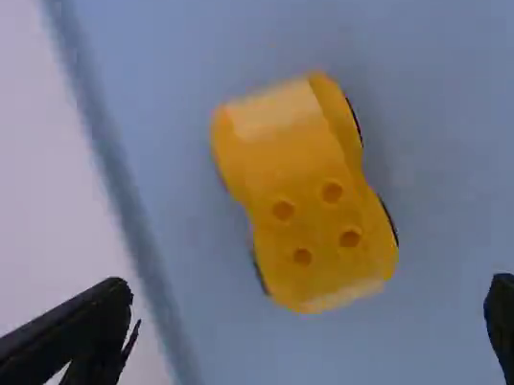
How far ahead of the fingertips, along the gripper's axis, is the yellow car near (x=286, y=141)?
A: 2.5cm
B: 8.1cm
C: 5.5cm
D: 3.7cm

D

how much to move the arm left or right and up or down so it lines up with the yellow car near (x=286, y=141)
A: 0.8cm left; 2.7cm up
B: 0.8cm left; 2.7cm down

A

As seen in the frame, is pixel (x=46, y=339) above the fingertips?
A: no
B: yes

A

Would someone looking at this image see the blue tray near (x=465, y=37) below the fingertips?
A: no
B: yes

A

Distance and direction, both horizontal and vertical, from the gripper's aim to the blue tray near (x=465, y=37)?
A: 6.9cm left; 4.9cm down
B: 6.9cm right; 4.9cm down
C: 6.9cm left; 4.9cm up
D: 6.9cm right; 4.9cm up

D

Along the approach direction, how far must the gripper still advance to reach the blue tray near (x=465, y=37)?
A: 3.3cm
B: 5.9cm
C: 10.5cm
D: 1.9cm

C

